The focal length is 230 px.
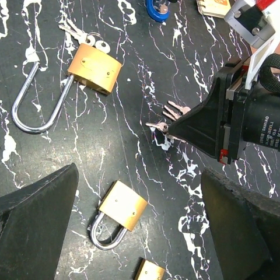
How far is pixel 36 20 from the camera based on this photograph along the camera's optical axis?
0.896ft

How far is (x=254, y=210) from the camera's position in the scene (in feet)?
0.256

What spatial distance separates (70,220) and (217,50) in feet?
1.186

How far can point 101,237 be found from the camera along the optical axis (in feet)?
0.844

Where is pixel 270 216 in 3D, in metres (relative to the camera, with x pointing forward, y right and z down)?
(0.069, 0.040, 0.023)

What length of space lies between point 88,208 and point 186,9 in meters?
0.357

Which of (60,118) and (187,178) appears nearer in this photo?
(60,118)

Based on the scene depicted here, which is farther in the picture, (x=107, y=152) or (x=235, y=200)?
(x=107, y=152)

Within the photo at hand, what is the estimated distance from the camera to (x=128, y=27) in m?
0.330

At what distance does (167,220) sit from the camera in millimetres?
297

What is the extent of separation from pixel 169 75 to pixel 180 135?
103mm

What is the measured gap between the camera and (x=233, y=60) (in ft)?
0.765

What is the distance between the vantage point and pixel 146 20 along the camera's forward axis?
0.348m

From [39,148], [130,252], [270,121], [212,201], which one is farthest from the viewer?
[130,252]

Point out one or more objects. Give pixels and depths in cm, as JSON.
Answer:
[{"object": "big lock", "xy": [95, 67], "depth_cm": 27.7}, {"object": "mid lock", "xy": [123, 205], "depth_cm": 25.7}]

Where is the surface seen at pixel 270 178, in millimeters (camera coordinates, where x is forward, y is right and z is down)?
(401, 232, 68)

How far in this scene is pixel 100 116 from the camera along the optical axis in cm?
28.5

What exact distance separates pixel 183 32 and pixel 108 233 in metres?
0.324
